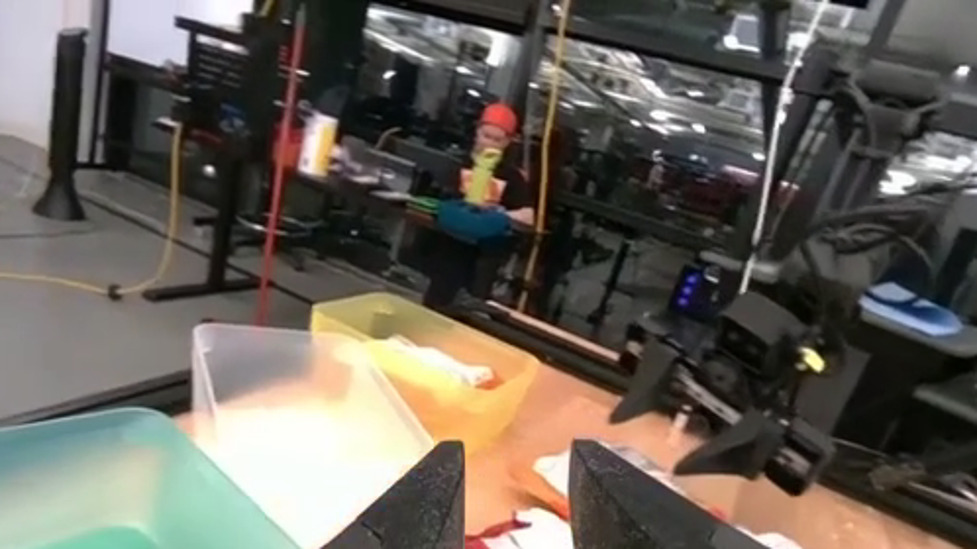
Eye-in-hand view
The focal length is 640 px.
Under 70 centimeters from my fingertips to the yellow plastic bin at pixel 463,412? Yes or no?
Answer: Yes.
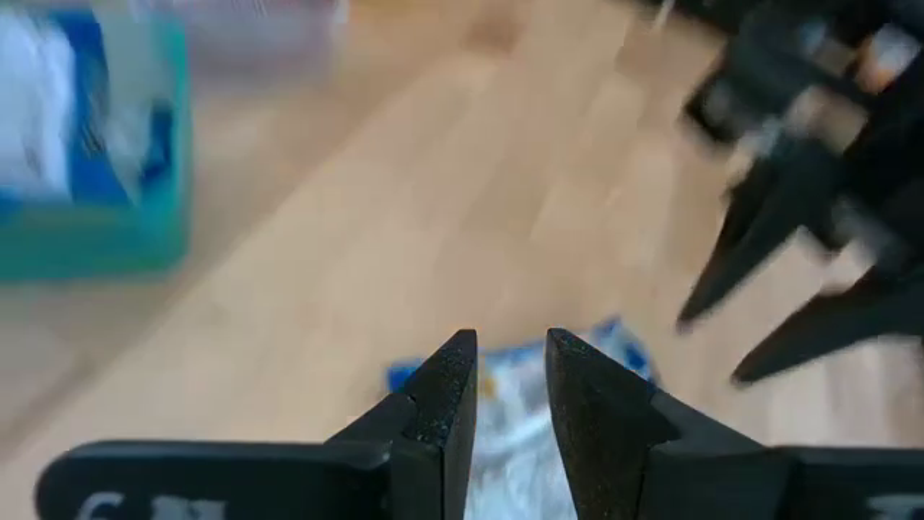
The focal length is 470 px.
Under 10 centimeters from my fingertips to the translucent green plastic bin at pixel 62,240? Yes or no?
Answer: No.
